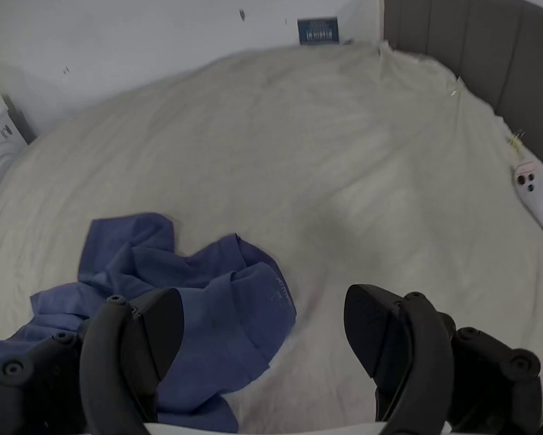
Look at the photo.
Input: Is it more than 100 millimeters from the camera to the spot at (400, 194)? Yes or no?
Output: Yes.
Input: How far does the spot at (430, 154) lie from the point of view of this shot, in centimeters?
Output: 25.5 centimeters.
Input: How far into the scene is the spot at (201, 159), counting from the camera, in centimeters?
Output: 32.9 centimeters.
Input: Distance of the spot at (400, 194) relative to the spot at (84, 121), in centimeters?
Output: 109.6 centimeters.
